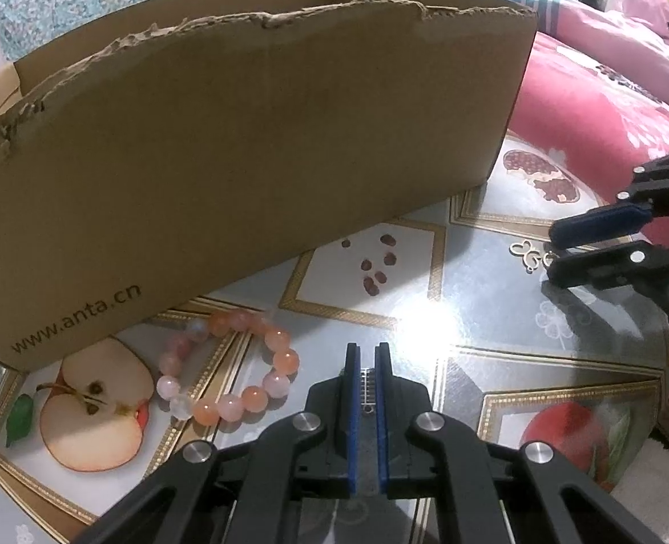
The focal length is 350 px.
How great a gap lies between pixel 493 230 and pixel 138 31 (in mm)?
300

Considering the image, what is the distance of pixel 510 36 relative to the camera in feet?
0.387

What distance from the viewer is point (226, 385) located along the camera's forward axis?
12.6 cm

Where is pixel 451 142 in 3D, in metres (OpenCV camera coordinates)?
(0.056, -0.064, 0.156)

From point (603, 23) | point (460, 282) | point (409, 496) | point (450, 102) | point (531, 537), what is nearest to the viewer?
point (531, 537)

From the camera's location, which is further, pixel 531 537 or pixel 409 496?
pixel 409 496

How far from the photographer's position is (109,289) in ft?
0.392

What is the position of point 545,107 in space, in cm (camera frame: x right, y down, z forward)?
(19.7, -15.8, 26.3)

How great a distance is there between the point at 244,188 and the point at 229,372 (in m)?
0.070

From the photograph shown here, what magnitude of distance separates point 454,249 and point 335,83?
0.334ft

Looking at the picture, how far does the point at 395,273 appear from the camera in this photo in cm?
16.0

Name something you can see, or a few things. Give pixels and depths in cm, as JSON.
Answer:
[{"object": "open brown box", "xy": [227, 144], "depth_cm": 10.4}]

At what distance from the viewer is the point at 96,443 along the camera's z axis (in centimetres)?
10.6

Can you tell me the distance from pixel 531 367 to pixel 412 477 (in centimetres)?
9.1

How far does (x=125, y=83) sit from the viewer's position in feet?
0.234

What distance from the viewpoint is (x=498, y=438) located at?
0.110 m

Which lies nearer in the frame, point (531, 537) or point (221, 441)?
point (531, 537)

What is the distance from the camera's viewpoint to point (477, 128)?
0.517ft
